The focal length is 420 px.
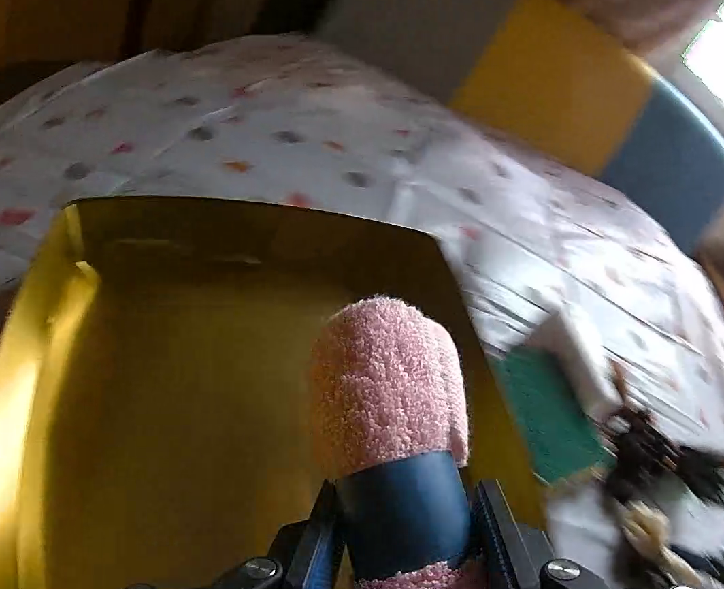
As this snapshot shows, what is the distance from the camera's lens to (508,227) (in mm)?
511

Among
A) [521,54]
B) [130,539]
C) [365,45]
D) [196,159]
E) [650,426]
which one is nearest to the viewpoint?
[130,539]

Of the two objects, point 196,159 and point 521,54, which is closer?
point 196,159

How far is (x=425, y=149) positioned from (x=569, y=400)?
39.8cm

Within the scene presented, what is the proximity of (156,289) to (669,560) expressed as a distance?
431mm

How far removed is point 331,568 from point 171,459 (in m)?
0.148

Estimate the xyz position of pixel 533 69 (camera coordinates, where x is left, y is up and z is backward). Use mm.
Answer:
(-364, 536, -805)

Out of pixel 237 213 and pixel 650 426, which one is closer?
pixel 237 213

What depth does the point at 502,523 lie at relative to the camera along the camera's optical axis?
3.31 inches

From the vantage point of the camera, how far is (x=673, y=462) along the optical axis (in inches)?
11.28

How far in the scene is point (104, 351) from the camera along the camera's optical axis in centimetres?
21.9

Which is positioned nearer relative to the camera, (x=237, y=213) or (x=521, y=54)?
(x=237, y=213)

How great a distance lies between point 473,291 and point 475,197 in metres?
0.203

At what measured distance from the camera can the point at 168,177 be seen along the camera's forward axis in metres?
0.344

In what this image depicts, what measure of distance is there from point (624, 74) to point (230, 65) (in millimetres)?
835

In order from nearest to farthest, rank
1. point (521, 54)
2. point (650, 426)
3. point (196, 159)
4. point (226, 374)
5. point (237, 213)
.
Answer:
1. point (226, 374)
2. point (237, 213)
3. point (650, 426)
4. point (196, 159)
5. point (521, 54)

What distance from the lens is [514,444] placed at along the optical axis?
20.7 centimetres

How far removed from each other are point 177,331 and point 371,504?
0.197m

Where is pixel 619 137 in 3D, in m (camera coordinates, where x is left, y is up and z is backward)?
(-0.589, 0.409, -0.818)

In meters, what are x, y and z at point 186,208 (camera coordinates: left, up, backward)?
(0.118, 0.061, -0.262)

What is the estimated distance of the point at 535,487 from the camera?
0.186 metres

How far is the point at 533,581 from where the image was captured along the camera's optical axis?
62mm

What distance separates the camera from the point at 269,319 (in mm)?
275
